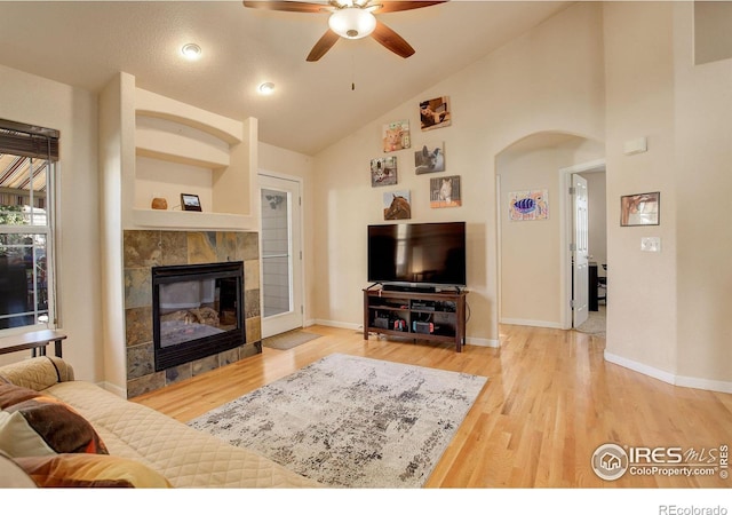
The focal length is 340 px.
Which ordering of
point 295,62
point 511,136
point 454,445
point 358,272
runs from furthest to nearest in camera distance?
point 358,272 → point 511,136 → point 295,62 → point 454,445

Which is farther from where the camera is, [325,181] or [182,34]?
[325,181]

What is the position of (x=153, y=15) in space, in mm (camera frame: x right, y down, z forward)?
(-1494, -1703, 2408)

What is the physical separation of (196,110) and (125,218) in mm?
1308

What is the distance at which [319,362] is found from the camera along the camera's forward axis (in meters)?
3.55

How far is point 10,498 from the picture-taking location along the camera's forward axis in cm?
80

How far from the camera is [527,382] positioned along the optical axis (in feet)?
9.65

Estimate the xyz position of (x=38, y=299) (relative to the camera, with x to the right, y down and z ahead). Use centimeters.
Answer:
(-263, 34, 275)

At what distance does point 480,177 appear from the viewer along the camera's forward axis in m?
3.97

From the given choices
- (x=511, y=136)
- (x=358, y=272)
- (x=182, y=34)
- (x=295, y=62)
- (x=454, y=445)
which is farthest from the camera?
(x=358, y=272)

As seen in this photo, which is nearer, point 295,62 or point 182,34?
point 182,34

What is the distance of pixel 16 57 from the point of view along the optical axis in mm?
2443

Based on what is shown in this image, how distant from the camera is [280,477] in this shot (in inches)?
44.6

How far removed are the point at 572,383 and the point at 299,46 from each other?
3.77 metres

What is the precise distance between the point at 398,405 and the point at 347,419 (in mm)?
420

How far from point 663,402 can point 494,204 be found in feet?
7.48

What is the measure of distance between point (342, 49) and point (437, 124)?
1497 millimetres

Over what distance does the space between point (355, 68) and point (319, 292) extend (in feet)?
10.2

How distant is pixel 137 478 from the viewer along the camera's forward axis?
774mm

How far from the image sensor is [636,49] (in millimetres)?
3084

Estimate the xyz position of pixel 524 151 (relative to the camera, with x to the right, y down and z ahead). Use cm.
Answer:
(228, -152, 492)

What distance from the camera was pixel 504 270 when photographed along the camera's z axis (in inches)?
204

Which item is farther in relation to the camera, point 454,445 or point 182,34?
point 182,34
